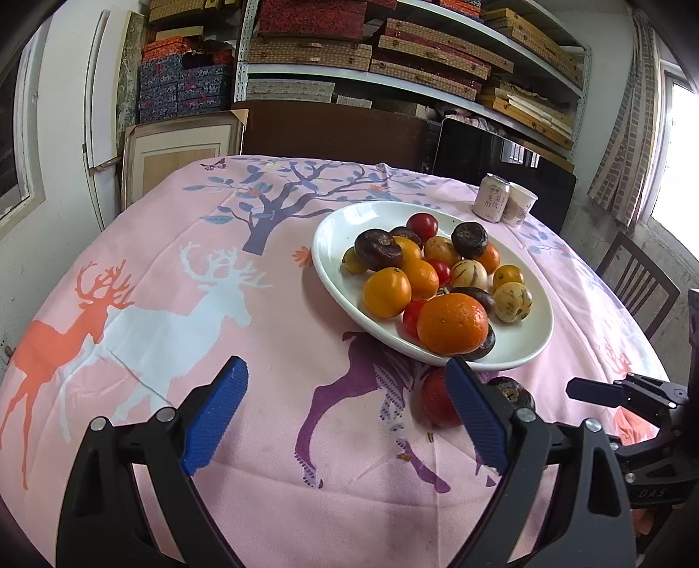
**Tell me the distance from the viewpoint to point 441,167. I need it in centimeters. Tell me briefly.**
Point 441,167 has a depth from the camera of 107.9 centimeters.

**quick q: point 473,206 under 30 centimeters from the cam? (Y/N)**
N

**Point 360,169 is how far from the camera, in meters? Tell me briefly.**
From the lens, point 360,169 is about 0.551 meters away.

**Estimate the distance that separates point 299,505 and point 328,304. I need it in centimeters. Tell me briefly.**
Taking depth into account, point 299,505 and point 328,304 are 15.7 centimeters apart.

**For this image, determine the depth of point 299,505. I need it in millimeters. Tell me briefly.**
Seen from the camera, point 299,505 lies at a depth of 104 millimeters.

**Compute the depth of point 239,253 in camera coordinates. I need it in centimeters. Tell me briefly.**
From the viewpoint of this photo, point 239,253 is 26.2 centimeters away.

